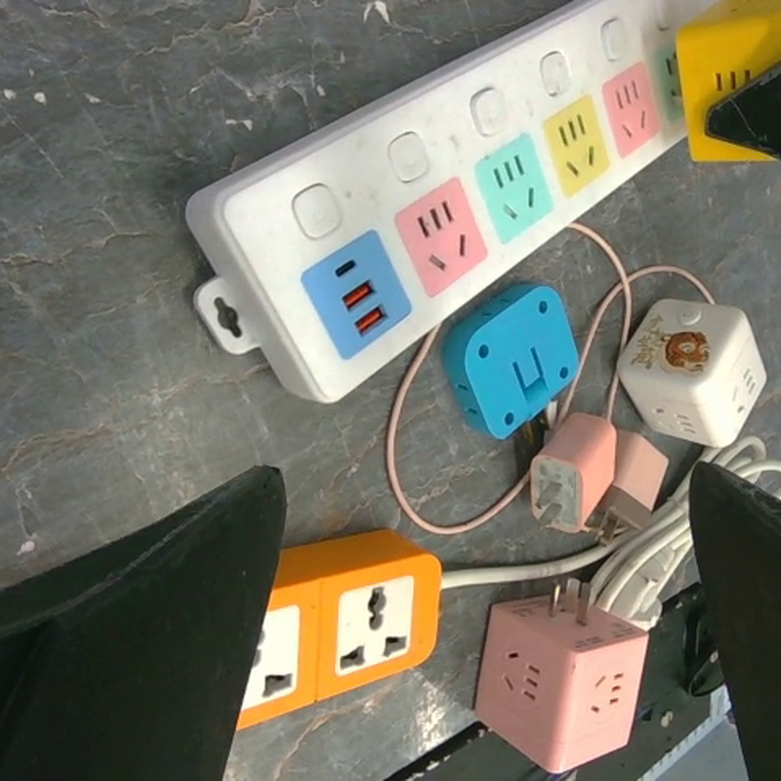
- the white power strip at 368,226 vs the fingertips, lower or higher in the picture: Higher.
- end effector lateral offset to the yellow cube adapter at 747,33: Right: 4.1 inches.
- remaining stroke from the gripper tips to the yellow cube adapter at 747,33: 8.1 inches.
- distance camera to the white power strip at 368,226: 9.4 inches.
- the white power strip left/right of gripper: Left.
